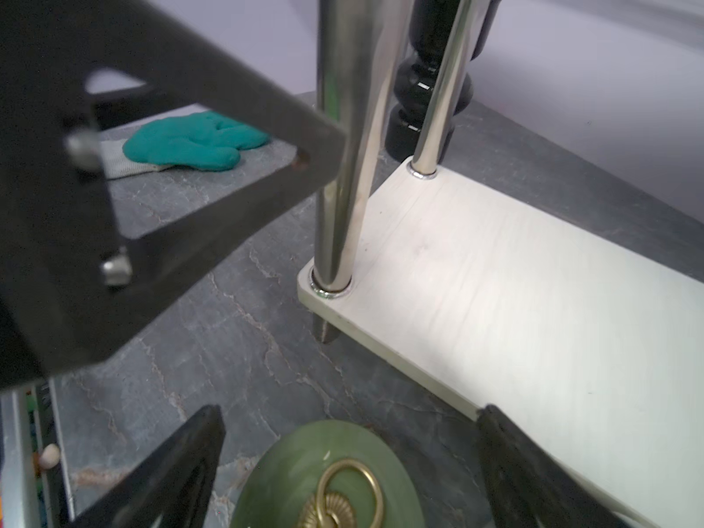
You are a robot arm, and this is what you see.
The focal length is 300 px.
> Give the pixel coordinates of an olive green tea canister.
x=323, y=475
